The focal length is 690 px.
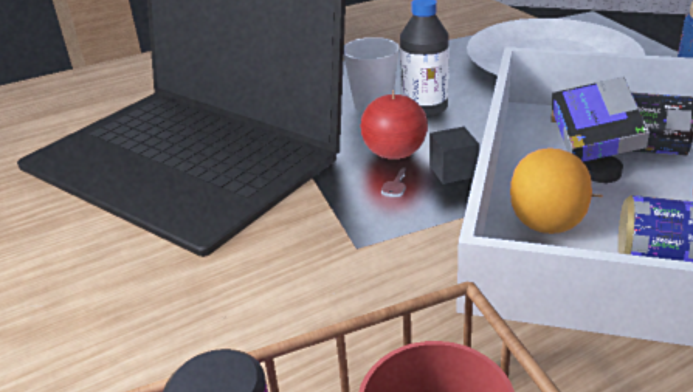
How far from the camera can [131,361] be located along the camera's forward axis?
0.565 m

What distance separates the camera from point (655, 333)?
0.535 meters

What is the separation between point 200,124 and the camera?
0.859m

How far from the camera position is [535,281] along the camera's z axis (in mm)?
539

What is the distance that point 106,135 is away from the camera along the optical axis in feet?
2.792

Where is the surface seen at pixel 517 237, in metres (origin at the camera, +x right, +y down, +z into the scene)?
(0.164, 0.040, 0.652)

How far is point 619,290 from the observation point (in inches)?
20.51

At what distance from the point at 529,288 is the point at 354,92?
41.2 centimetres

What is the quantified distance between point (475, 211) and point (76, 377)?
341 mm

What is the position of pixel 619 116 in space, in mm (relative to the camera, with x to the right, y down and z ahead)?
(280, -81, 685)

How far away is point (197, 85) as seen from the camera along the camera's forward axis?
0.888 metres

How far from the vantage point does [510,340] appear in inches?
17.09

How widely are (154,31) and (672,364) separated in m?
0.716

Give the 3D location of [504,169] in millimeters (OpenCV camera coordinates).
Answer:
(175, -29, 750)

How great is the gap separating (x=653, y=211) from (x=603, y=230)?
89 mm

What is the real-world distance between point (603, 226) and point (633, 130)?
10.4cm

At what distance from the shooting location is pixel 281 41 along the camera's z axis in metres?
0.776
